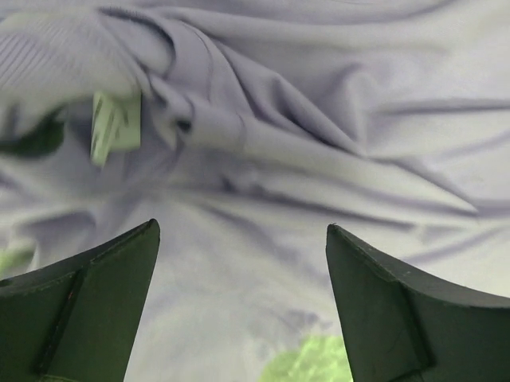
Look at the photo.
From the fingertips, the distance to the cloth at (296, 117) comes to 71 mm.
